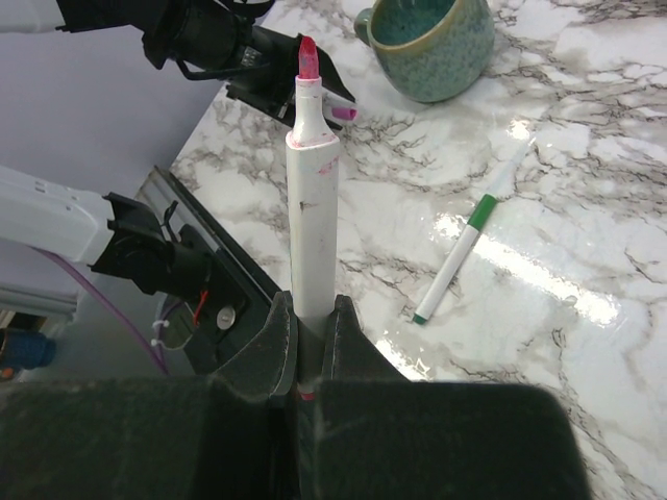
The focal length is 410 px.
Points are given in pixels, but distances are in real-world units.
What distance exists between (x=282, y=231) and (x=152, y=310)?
0.250 meters

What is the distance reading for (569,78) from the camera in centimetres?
33.9

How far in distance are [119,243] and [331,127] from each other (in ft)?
0.856

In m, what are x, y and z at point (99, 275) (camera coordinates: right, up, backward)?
(-0.417, -0.041, -0.715)

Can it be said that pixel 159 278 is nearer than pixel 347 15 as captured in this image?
Yes

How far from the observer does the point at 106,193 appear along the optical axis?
0.697 m

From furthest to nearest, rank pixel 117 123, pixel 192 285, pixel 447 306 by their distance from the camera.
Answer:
pixel 117 123 > pixel 192 285 > pixel 447 306

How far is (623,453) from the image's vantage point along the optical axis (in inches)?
9.69

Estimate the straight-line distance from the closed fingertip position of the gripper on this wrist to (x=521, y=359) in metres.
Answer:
0.210

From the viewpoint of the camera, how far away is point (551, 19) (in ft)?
1.200

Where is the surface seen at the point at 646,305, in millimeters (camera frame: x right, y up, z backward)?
(201, -35, -262)

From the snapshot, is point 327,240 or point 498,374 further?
point 498,374

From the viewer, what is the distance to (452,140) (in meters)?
0.386

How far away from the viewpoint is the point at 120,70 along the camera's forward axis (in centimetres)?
61.6

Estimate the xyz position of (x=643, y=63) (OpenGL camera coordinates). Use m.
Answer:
(0.235, 0.145, -0.310)

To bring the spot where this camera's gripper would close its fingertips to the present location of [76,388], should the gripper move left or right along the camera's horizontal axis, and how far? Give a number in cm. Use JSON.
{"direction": "left", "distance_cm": 1.6}

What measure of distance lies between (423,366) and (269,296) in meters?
0.199

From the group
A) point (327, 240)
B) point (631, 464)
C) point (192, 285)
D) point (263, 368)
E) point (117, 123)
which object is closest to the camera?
point (263, 368)

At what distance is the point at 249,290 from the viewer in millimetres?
477

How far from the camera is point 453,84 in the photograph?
14.57 inches

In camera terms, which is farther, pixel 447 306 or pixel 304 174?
pixel 447 306

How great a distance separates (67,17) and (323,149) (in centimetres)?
30.7

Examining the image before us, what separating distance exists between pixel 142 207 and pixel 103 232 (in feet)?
0.221

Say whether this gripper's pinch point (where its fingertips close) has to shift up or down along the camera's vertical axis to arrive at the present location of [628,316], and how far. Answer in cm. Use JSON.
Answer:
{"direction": "down", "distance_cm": 2.2}

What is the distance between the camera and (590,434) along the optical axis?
258 millimetres

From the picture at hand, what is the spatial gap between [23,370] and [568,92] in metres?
0.924

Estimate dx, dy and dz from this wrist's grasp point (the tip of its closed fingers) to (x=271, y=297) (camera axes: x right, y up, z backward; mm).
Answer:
(-67, -31, -311)
